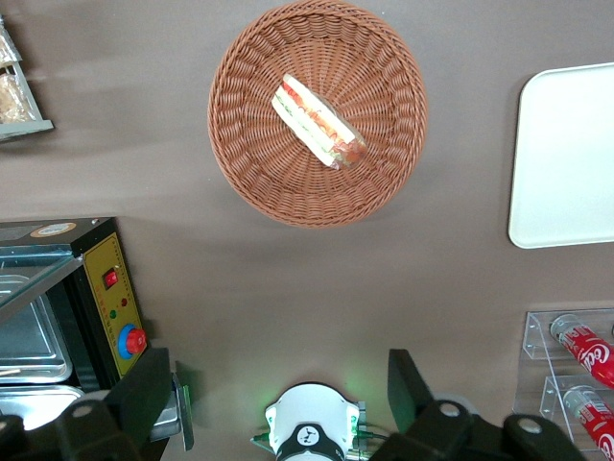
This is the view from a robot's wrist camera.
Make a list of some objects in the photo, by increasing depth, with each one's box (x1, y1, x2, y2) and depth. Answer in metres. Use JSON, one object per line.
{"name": "wrapped sandwich", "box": [272, 74, 366, 169], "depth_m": 0.436}
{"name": "brown wicker basket", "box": [208, 0, 427, 228], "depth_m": 0.500}
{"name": "white tray", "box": [508, 63, 614, 249], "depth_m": 0.569}
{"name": "red soda bottle", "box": [551, 314, 614, 388], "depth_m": 0.572}
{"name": "clear acrylic rack", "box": [513, 308, 614, 460], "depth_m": 0.695}

